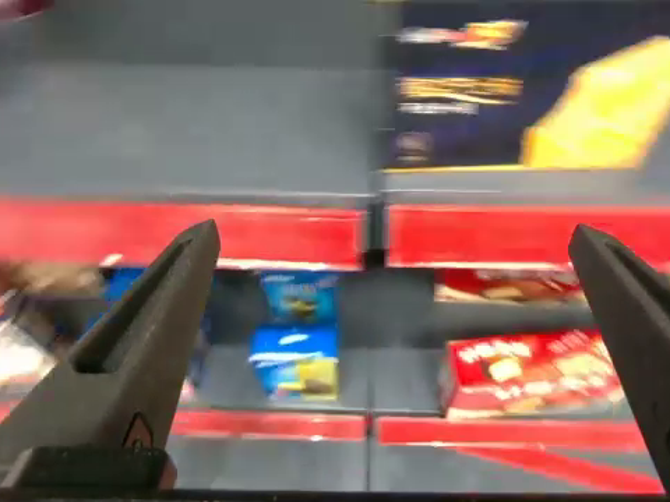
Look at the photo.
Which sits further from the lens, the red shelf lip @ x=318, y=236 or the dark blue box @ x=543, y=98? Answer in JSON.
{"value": "red shelf lip"}
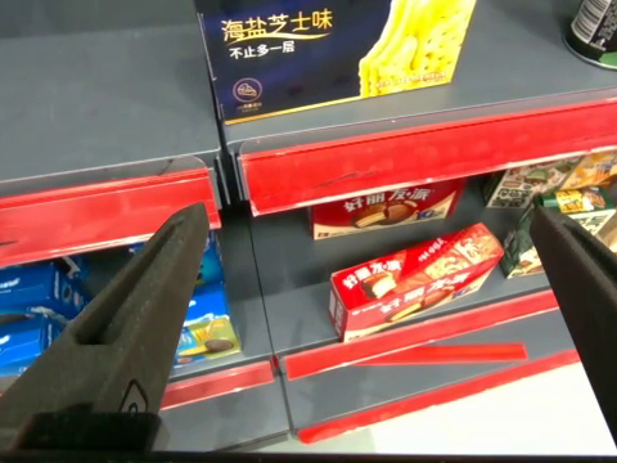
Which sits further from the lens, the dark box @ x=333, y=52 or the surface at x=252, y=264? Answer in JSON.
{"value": "surface at x=252, y=264"}
